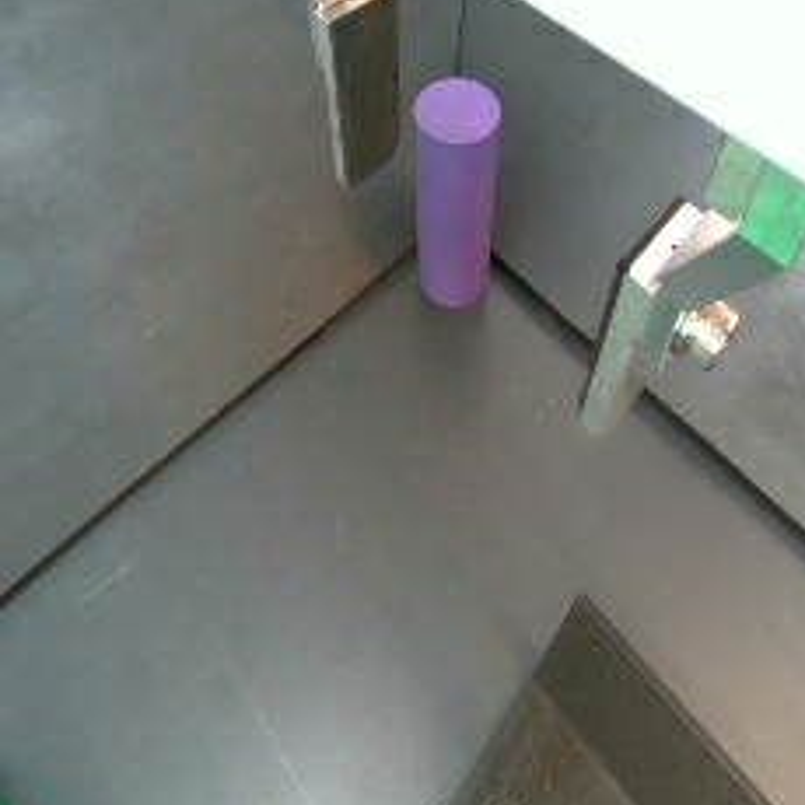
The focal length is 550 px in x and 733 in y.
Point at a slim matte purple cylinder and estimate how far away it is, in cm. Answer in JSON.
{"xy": [456, 194], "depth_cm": 32.0}
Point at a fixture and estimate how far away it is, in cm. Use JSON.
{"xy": [645, 747], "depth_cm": 23.4}
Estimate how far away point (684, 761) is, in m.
0.23
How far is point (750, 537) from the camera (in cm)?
30.3
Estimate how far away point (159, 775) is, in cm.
24.8
